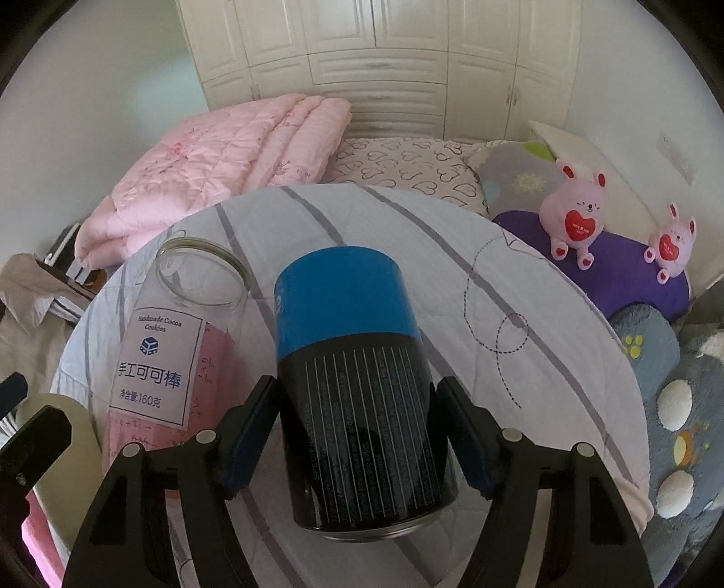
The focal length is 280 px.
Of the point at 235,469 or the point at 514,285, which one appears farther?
the point at 514,285

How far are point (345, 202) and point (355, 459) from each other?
0.201 meters

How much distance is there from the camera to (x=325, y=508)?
68 mm

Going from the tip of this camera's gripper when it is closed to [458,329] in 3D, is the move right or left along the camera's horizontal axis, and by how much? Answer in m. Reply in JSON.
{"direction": "right", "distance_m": 0.058}

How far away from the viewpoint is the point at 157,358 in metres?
0.094

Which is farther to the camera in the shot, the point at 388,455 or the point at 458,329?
the point at 458,329

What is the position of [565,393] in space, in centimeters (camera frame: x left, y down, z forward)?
(-12.1, 4.8, 12.4)

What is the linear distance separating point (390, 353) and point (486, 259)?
5.05 inches

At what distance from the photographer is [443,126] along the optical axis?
4.436 ft

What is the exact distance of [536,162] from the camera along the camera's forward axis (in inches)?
28.11

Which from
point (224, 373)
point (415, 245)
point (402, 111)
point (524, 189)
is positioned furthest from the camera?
point (402, 111)

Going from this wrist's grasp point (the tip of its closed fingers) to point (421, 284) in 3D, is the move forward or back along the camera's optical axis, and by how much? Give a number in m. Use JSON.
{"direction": "forward", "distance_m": 0.044}

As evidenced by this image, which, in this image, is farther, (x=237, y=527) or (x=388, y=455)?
(x=237, y=527)

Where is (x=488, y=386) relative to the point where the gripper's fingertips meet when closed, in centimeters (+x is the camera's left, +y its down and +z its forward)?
(-7.0, 0.5, 0.6)

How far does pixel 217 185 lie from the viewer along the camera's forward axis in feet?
1.993

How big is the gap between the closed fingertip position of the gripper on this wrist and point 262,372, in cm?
5.9

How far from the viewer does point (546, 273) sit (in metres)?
0.170

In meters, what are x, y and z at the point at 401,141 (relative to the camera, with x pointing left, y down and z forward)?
(-0.206, -0.779, 1.111)

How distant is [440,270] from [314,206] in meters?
0.120

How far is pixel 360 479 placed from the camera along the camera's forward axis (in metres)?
0.071

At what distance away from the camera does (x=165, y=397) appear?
0.295 ft

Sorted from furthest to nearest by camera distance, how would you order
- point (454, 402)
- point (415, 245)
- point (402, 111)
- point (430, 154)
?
1. point (402, 111)
2. point (430, 154)
3. point (415, 245)
4. point (454, 402)

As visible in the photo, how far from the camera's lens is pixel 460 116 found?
4.157 feet

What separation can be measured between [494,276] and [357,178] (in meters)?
0.921

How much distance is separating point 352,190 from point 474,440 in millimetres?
221

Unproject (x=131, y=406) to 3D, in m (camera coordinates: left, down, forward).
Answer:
(0.092, 0.039, 0.081)
